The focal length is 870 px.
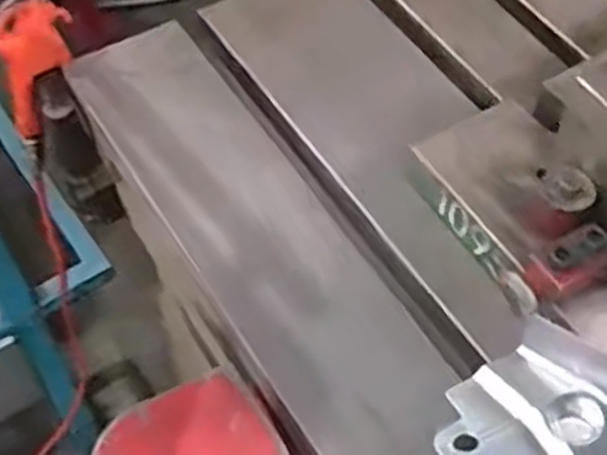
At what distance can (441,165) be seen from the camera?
66.2cm

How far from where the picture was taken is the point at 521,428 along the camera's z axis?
0.53m

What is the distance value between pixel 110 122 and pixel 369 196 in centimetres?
22.4

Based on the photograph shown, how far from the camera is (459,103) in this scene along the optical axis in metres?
0.73

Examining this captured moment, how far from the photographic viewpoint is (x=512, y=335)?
0.58 metres

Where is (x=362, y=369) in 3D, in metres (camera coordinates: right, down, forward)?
(0.043, 0.102, 0.618)

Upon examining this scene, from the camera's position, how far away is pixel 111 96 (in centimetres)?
75.2

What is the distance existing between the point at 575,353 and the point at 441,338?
0.15 m

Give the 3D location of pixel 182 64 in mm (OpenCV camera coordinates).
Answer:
(-102, -139, 754)

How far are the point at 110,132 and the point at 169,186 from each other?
0.07 metres

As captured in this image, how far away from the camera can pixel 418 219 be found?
0.72 m

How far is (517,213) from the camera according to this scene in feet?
2.16

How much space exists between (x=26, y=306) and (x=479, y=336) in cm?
56.9

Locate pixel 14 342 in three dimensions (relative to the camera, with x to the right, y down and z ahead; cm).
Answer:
(-32.7, 13.1, 101.7)

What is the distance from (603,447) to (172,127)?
1.358ft

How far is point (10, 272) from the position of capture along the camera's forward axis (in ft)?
3.27

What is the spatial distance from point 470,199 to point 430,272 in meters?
0.08

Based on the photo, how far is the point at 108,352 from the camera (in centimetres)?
154.5
